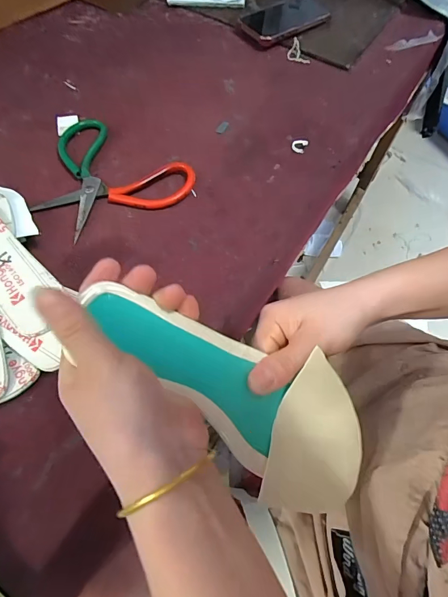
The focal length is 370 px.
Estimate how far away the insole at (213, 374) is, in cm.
24.8
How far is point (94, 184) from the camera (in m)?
0.428
